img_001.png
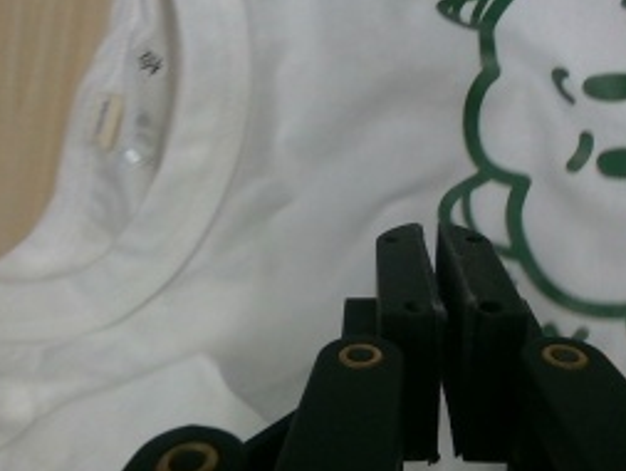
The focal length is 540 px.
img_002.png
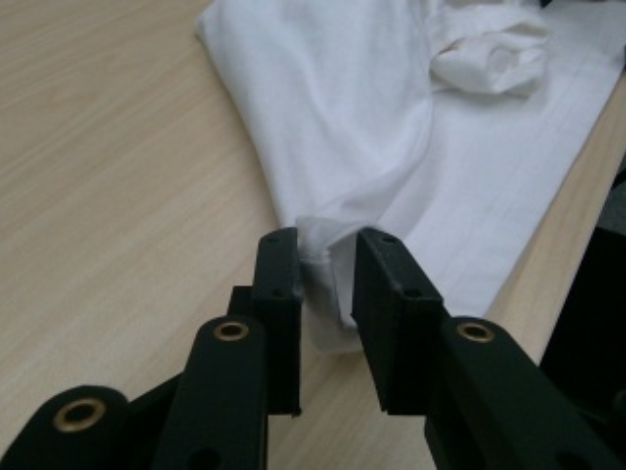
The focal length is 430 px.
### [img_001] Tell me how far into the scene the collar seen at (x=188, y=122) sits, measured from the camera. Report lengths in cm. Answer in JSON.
{"answer_cm": 14.1}

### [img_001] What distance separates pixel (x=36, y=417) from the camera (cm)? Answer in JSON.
{"answer_cm": 16.3}

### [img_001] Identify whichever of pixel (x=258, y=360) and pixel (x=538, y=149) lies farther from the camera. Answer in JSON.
{"answer": "pixel (x=258, y=360)"}

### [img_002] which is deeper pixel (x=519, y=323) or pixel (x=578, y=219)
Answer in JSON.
{"answer": "pixel (x=578, y=219)"}

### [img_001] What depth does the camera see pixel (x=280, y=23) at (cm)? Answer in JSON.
{"answer_cm": 15.9}

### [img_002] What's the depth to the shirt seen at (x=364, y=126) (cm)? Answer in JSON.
{"answer_cm": 19.4}

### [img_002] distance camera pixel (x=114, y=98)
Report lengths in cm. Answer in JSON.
{"answer_cm": 22.0}

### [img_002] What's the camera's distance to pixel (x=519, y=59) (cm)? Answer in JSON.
{"answer_cm": 23.7}

